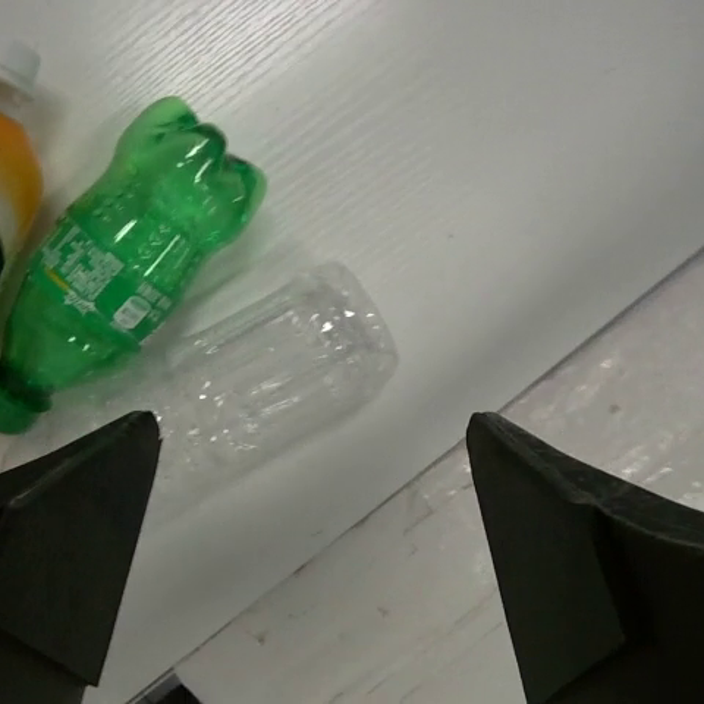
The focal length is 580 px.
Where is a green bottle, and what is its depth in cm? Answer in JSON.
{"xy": [121, 257], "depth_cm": 22.4}
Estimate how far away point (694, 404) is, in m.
0.34
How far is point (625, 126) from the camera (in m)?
0.31
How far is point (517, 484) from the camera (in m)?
0.11
